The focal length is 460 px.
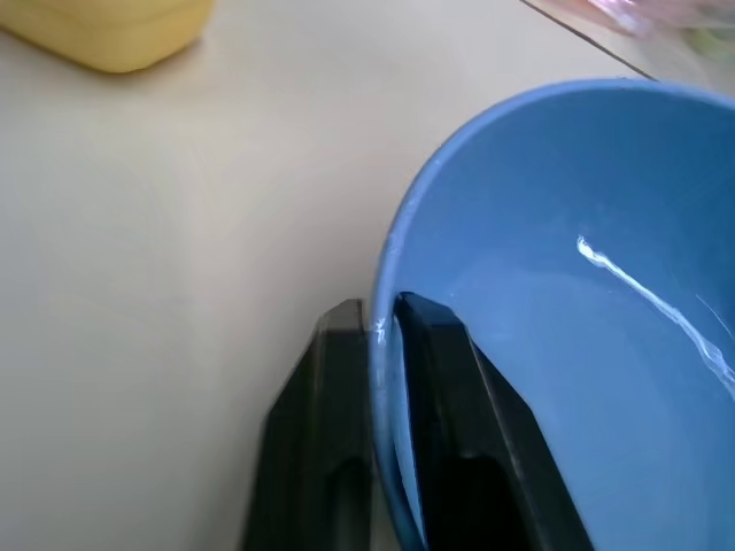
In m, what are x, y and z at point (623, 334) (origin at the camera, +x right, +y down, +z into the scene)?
(0.082, 0.019, 0.141)

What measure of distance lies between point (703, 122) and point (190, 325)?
0.475ft

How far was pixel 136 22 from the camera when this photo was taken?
0.137m

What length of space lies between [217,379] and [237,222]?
0.051 meters

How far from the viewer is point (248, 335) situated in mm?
123

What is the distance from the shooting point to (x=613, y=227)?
0.141 metres

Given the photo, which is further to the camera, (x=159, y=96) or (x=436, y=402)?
(x=159, y=96)

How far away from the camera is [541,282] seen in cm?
14.0

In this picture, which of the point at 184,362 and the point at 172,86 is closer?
the point at 184,362

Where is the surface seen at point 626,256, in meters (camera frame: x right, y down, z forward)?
(0.086, -0.006, 0.146)

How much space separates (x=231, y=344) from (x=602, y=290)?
0.380 feet

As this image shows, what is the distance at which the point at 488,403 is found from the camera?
0.064 meters

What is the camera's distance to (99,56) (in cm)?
13.9

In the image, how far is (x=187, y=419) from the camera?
0.358ft

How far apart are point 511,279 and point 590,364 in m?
0.034

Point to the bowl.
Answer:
(550, 320)

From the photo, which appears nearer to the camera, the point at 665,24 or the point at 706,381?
the point at 706,381

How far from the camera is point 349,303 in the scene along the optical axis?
8.2 centimetres
